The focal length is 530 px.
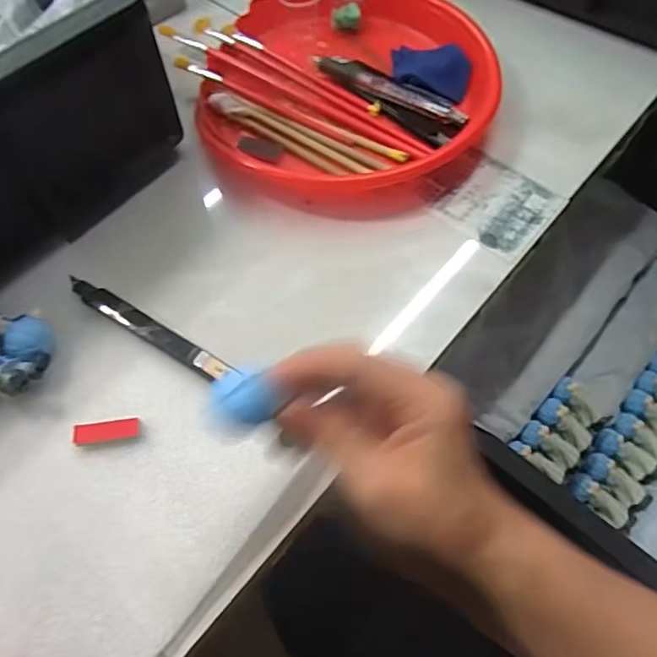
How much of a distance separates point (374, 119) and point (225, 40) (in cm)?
15.5

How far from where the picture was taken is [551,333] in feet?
1.80

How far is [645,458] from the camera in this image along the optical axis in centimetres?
52.4

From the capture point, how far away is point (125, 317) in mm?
348

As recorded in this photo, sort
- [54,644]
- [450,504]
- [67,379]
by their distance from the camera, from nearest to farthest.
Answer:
[450,504], [54,644], [67,379]

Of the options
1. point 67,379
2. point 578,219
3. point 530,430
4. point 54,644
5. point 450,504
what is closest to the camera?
point 450,504

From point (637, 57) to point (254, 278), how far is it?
0.41 metres

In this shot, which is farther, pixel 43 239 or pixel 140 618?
pixel 43 239

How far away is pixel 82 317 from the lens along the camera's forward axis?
35.0 centimetres

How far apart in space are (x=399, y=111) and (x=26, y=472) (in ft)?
1.22

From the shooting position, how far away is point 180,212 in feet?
1.31

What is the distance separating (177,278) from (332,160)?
0.15 m

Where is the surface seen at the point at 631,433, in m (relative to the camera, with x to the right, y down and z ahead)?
(0.309, 0.107, 0.542)

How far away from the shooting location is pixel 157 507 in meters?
0.29

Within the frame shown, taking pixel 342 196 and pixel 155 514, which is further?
pixel 342 196

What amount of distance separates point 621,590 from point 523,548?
0.187 feet

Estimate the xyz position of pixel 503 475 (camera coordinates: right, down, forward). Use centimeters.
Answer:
(15.5, 13.0, 47.0)

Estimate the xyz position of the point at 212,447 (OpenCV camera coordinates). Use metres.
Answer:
(-0.067, 0.069, 0.309)

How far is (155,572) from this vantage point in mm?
278

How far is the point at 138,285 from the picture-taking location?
360 millimetres

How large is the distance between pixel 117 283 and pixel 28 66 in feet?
0.44

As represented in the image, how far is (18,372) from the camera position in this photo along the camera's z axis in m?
0.31

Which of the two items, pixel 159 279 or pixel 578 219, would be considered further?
pixel 578 219
